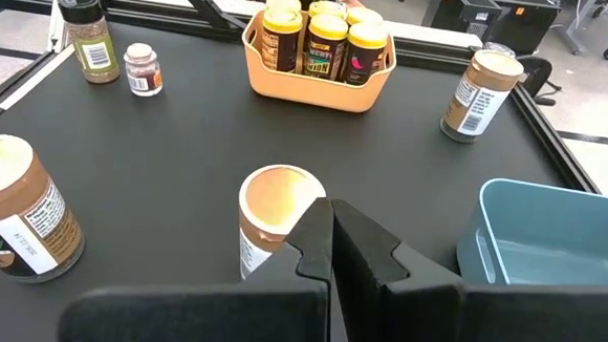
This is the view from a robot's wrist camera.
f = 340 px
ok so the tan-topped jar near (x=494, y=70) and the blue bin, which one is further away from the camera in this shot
the tan-topped jar
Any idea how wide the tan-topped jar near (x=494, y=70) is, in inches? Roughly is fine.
approx. 2 inches
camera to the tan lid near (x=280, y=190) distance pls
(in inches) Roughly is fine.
approx. 9 inches
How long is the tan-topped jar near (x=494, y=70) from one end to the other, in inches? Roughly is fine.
approx. 5 inches
